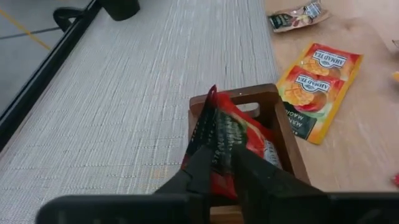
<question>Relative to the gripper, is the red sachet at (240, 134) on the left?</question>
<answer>No</answer>
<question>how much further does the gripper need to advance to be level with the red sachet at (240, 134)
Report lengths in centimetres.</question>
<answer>2.7 centimeters</answer>
